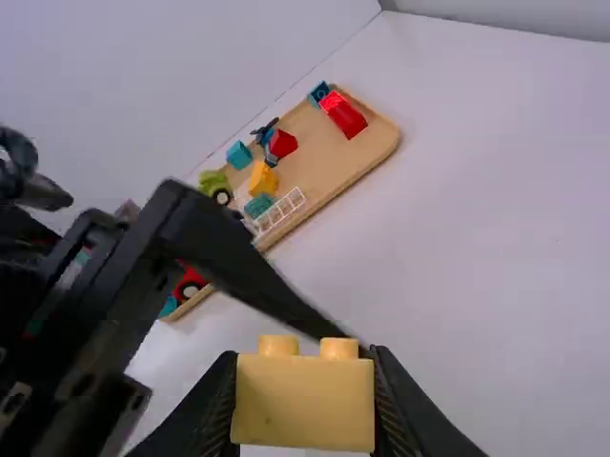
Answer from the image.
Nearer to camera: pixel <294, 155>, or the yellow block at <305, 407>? the yellow block at <305, 407>
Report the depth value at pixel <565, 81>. 33.9 centimetres
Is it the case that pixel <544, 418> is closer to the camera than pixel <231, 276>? no
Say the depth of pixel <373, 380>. 8.5 centimetres
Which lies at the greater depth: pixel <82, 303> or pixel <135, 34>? pixel <135, 34>
